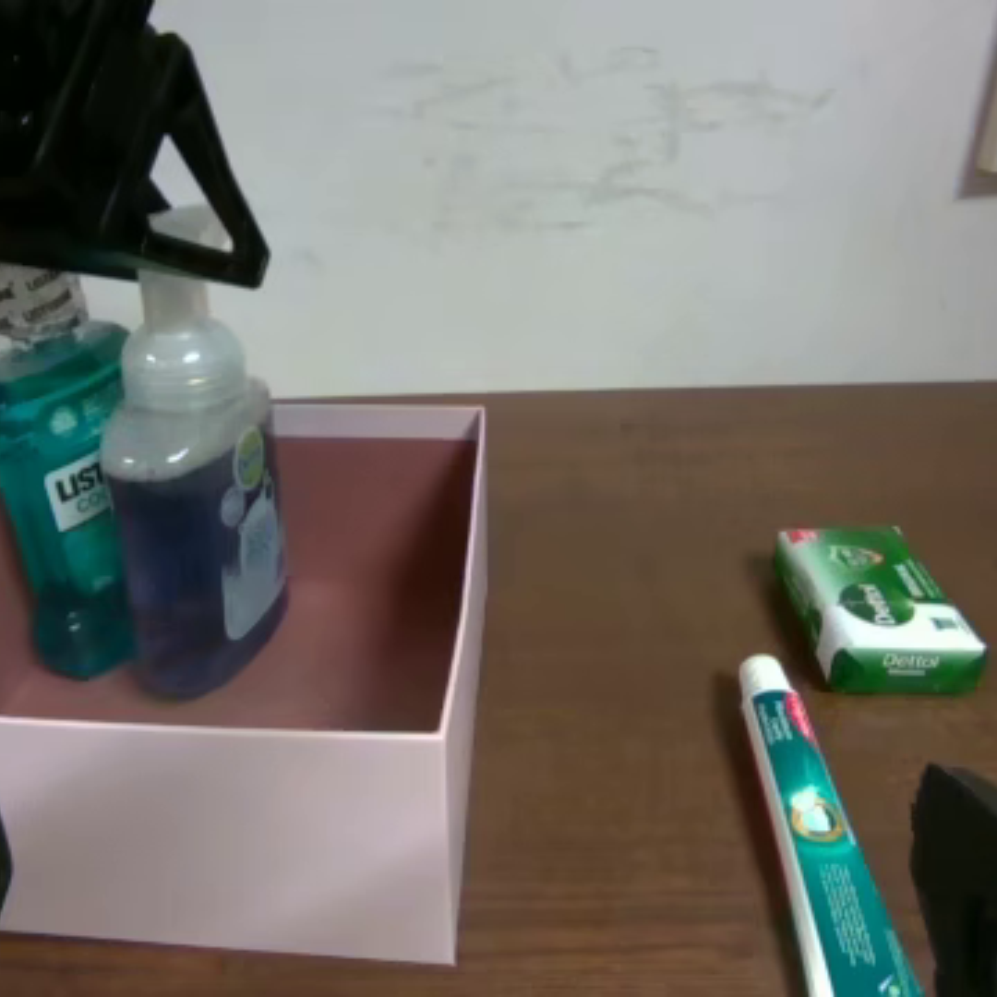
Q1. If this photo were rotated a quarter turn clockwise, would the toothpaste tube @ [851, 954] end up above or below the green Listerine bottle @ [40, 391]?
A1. below

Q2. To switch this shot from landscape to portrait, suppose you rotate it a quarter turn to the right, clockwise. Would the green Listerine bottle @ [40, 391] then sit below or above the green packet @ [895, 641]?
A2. above

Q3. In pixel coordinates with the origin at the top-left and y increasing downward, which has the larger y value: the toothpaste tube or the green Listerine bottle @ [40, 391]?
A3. the toothpaste tube

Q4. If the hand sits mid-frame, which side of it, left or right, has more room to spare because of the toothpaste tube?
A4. left

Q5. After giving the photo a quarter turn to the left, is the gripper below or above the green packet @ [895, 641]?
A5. below

